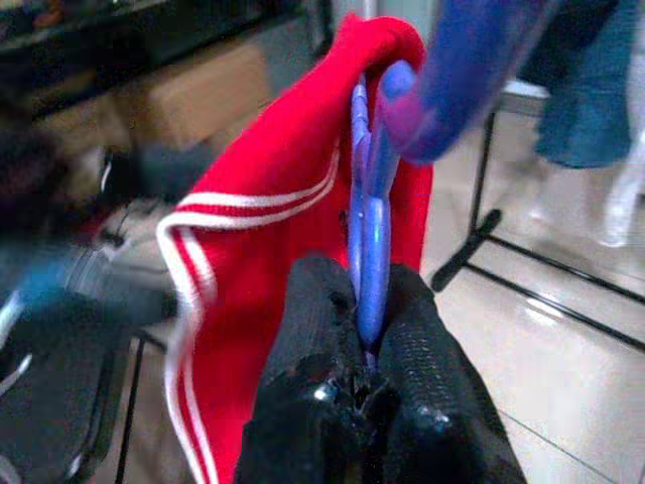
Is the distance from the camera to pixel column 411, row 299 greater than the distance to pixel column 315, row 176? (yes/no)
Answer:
No
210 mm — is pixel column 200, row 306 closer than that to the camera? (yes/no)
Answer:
Yes
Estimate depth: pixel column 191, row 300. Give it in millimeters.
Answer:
103 mm
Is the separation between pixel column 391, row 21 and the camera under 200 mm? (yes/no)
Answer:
Yes
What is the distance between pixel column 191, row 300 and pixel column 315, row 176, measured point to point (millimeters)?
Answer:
49 mm
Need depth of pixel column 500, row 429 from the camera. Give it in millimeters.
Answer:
59 mm
